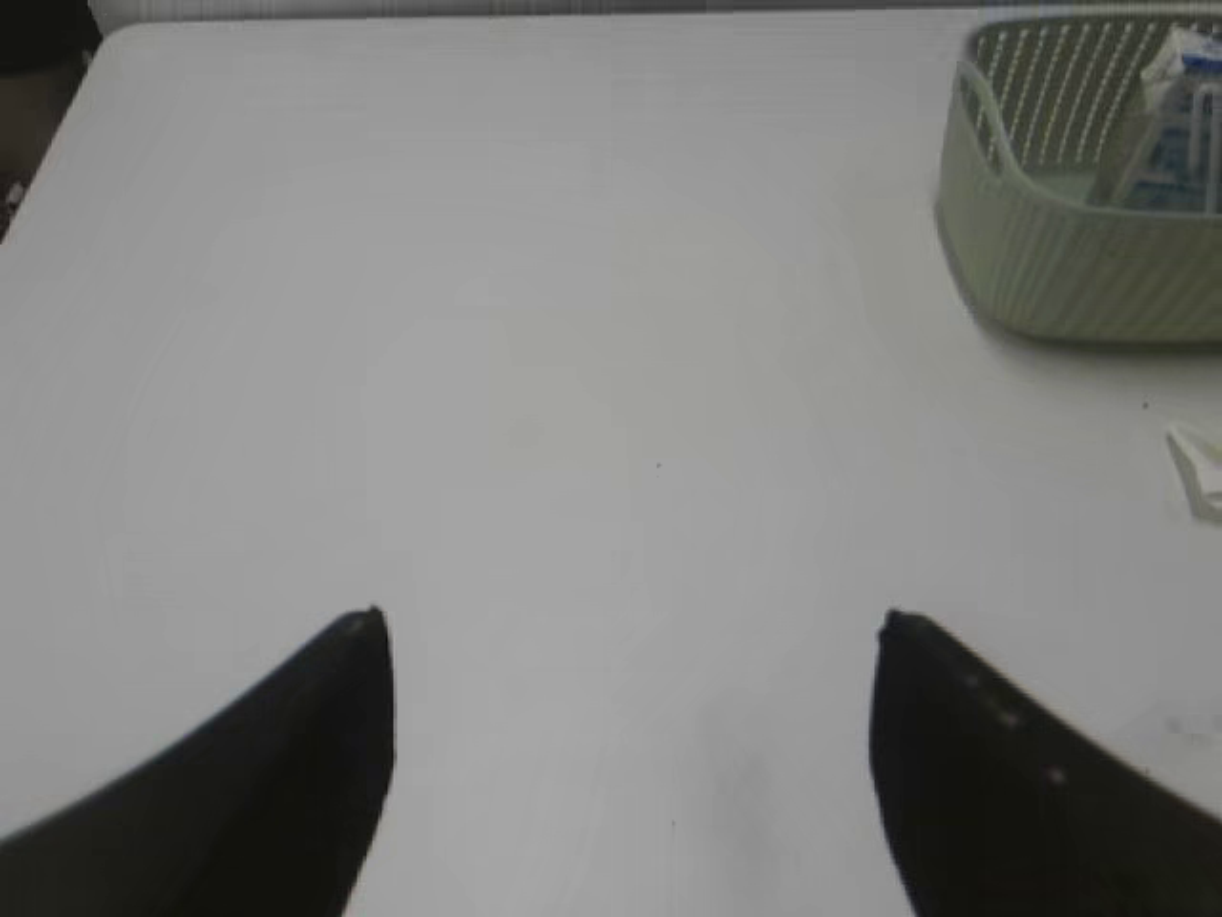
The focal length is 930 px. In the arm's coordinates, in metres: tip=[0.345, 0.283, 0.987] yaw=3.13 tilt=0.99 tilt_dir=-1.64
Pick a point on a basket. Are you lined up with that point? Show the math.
Basket: pixel (1070, 268)
Spot straight below the gripper: below the image
Error right in the image ≈ 0.217 m
Error up in the image ≈ 0.271 m
Image right, in the arm's axes = (cos(yaw), sin(yaw)) = (cos(3.13), sin(3.13)) = (-1.000, 0.012)
Image up, in the arm's axes = (-sin(yaw), cos(yaw)) = (-0.012, -1.000)
Move = error right · image right + error up · image up = 0.217 · (-1.000, 0.012) + 0.271 · (-0.012, -1.000) = (-0.220, -0.268) m
Target = tip + move = (0.345, 0.283) + (-0.220, -0.268) = (0.125, 0.015) m
Length of the move = √((-0.220)² + (-0.268)²) = 0.347 m
Lined up (within 0.02 m)? 0.347 ≥ 0.02, so no
